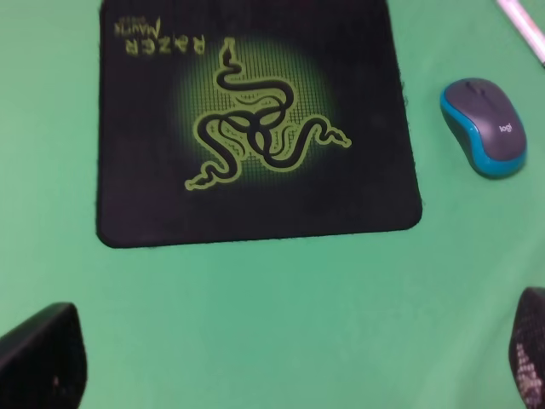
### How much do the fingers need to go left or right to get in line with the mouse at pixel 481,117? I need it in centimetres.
right 17.4 centimetres

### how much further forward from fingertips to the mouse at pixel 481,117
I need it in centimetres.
about 34.0 centimetres

